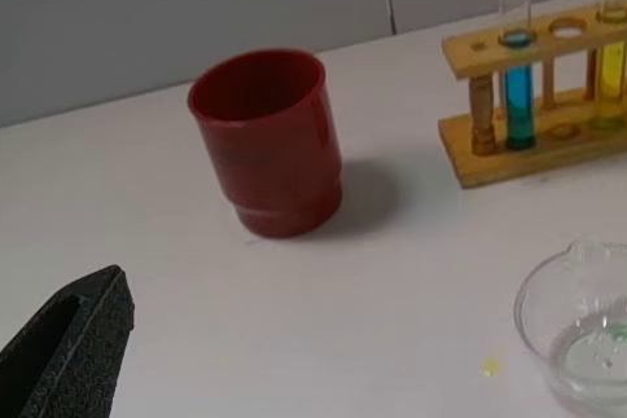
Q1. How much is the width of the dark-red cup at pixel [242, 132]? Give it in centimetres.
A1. 7.4 cm.

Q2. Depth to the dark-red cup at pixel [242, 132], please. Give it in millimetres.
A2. 463 mm.

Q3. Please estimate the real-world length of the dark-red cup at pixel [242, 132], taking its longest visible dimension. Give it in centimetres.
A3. 11.5 cm.

